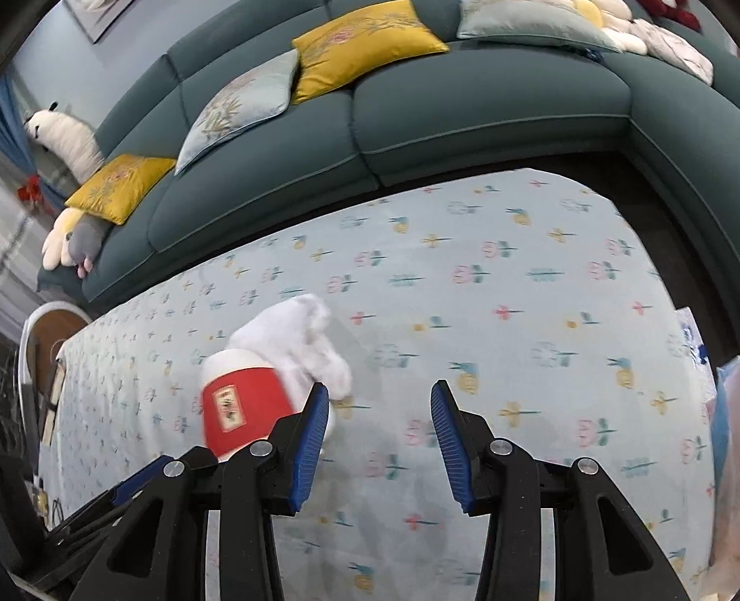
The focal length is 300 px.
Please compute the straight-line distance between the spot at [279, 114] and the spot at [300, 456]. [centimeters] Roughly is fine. 82 centimeters
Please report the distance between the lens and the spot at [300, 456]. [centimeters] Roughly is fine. 8 centimeters
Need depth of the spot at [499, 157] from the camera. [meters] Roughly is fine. 0.61 meters
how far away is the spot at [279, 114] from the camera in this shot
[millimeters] 658 millimeters
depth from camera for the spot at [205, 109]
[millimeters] 716 millimeters
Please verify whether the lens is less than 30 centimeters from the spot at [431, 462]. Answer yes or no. yes
